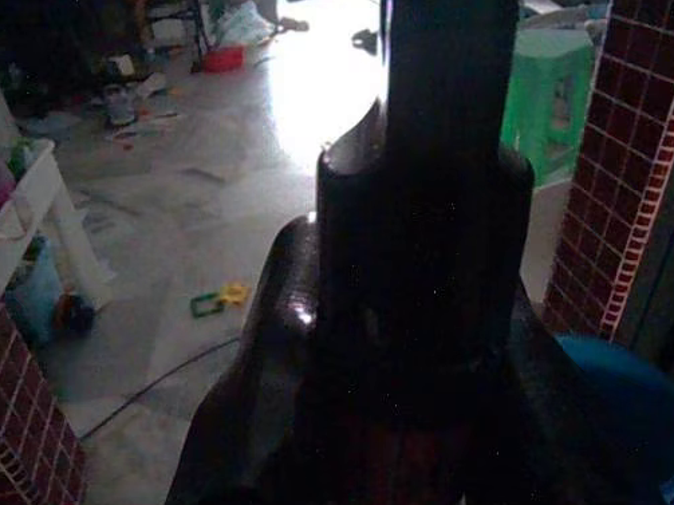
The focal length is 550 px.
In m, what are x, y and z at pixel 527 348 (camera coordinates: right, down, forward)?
(0.024, 0.012, 0.067)

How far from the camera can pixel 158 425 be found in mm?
1009

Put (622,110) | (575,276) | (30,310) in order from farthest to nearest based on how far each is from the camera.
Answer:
(30,310) > (575,276) > (622,110)

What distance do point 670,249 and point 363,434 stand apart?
83.1 cm

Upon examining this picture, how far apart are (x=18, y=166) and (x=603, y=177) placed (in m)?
1.013

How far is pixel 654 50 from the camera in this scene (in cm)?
65.8

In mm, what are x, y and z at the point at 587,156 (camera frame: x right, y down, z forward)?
(378, -145, 814)

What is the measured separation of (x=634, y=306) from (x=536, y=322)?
0.851 m

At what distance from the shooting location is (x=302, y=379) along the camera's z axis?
2.44 inches

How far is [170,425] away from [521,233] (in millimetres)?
1053

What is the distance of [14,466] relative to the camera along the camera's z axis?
0.715 m

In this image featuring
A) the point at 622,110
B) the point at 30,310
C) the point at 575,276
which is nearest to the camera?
the point at 622,110

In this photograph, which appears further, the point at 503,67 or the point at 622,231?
the point at 622,231

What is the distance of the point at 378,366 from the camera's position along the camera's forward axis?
0.205 feet

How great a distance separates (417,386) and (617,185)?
0.802m

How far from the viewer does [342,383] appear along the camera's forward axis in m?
0.066

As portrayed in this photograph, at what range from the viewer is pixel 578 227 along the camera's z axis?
2.823 ft

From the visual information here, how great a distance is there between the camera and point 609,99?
0.750 m

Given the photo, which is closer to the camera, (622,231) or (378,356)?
(378,356)

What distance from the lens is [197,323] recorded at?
1229 mm

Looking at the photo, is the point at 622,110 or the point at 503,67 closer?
the point at 503,67

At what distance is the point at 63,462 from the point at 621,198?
36.10 inches

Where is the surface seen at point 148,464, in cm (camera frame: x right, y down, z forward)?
(-32.6, 36.6, 94.5)
